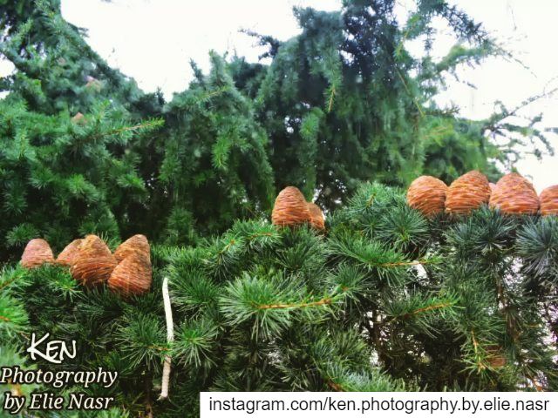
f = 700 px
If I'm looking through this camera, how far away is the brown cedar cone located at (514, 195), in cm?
90.1
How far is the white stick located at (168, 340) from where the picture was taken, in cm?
80.3
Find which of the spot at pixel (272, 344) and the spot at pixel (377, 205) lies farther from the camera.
spot at pixel (377, 205)
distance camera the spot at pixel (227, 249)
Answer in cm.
87.9
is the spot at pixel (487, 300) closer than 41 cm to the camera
No.
